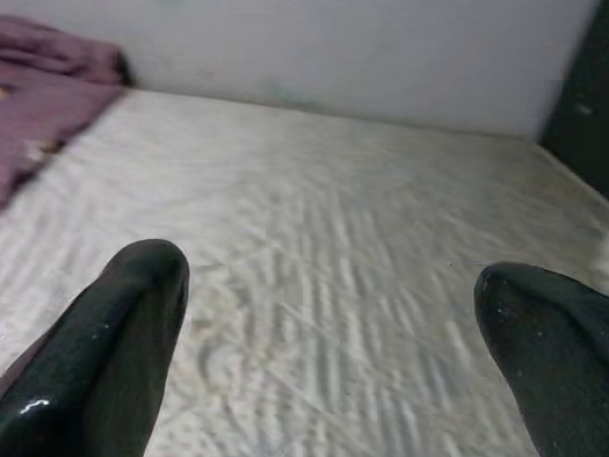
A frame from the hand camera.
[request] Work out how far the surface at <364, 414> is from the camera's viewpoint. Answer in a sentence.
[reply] From the lens, the surface at <364, 414> is about 0.523 meters away.
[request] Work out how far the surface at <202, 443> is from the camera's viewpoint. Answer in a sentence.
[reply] From the lens, the surface at <202, 443> is about 0.468 meters away.
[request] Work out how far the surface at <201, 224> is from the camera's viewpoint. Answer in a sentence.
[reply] From the lens, the surface at <201, 224> is about 0.805 meters away.
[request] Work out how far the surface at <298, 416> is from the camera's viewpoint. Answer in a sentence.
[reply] From the lens, the surface at <298, 416> is about 0.509 meters away.
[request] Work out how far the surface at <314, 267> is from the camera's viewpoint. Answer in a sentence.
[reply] From the lens, the surface at <314, 267> is about 0.746 meters away.
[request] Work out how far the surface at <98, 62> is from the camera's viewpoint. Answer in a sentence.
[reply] From the lens, the surface at <98, 62> is about 1.208 meters away.
